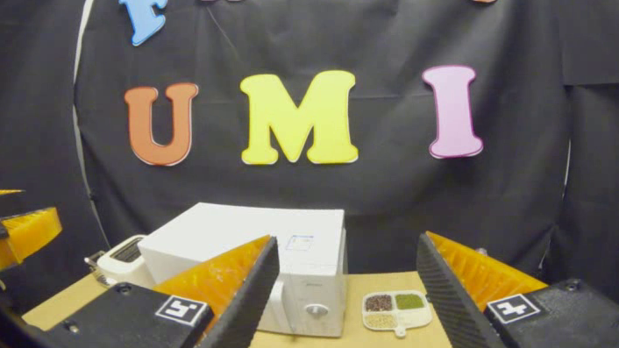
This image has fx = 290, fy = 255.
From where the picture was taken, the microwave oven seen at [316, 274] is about 44.1 cm away.
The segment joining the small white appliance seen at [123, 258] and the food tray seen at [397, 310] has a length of 66.9 cm.
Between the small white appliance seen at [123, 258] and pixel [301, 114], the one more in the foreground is the small white appliance seen at [123, 258].
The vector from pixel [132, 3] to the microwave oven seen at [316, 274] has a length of 112.4 cm.
